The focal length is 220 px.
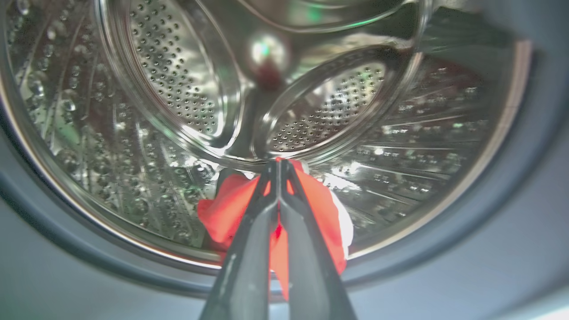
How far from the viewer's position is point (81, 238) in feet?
0.50

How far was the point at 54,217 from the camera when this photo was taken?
0.14 meters

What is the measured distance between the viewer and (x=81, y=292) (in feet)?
0.47

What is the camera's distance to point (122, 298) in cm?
16.7

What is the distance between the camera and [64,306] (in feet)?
0.43

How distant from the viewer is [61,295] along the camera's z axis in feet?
0.42

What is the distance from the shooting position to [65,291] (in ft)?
0.43
